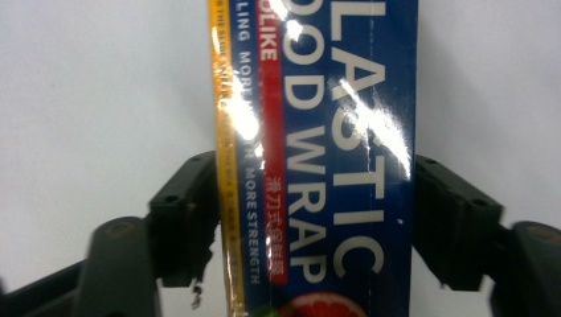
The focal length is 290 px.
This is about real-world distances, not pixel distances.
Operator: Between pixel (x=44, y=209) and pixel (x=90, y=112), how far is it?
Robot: ~4.8 centimeters
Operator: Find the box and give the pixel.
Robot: (x=318, y=159)
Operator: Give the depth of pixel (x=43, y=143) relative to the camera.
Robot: ~12.2 centimeters
